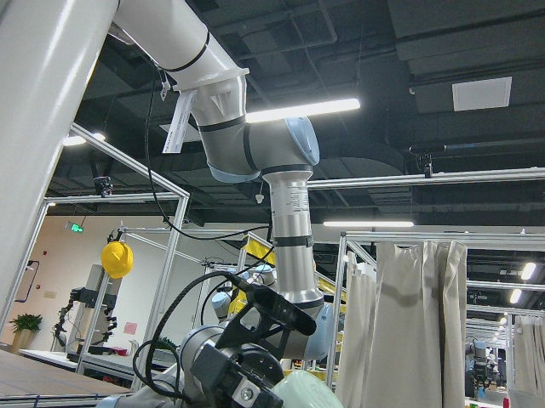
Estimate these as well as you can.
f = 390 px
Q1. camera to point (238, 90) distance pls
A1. 2.8 feet

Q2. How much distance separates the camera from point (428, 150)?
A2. 4.7 feet

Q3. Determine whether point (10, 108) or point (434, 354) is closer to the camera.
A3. point (10, 108)

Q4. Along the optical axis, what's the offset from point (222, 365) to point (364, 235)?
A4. 5.5 feet

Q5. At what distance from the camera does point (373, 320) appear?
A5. 7.1 feet

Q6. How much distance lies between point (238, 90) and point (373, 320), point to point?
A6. 5.6 feet

